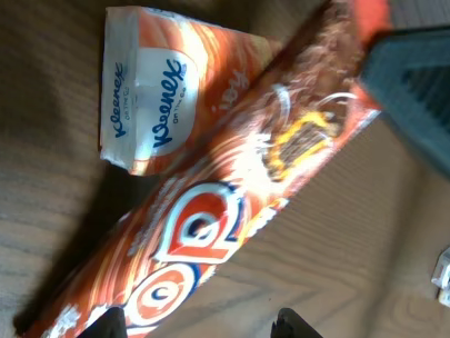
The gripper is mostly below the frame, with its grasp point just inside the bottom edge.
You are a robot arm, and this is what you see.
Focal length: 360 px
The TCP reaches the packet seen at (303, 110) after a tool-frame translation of 1.5 inches right, 1.8 inches up and 2.3 inches forward.
